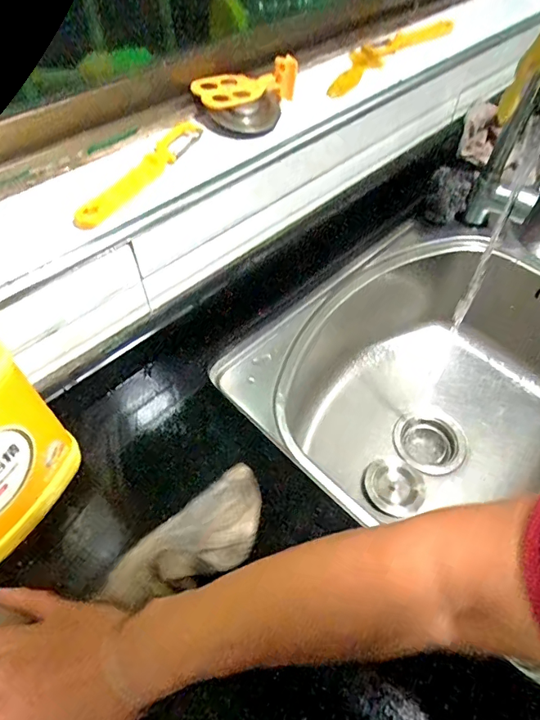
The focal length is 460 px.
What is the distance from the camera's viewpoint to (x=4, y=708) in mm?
299

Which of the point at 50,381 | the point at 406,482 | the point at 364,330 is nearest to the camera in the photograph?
the point at 50,381

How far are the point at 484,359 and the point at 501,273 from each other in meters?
0.154

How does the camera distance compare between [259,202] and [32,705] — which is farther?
[259,202]

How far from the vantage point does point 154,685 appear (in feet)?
0.938

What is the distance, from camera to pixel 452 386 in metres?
0.759

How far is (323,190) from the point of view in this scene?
627 millimetres

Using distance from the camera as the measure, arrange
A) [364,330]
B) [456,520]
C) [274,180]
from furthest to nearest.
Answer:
[364,330] → [274,180] → [456,520]

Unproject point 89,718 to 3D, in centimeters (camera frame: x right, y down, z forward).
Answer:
(-11.4, 22.6, 29.0)

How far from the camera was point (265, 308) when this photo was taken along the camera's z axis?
0.569 meters

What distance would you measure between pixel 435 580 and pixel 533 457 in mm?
521

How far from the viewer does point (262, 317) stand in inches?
22.38

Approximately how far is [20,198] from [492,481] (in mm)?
679

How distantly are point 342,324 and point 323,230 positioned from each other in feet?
1.118

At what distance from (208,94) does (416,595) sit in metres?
0.503

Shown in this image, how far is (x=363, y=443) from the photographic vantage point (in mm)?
702

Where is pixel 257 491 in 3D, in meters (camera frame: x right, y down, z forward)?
(-0.012, 0.120, 0.420)

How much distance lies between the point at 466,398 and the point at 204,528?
0.514 meters

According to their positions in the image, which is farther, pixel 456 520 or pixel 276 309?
pixel 276 309

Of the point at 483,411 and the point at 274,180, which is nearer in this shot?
the point at 274,180

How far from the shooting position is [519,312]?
718mm

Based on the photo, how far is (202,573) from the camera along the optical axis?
0.361 meters

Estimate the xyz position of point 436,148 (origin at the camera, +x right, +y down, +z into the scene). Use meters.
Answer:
(0.245, -0.311, 0.675)
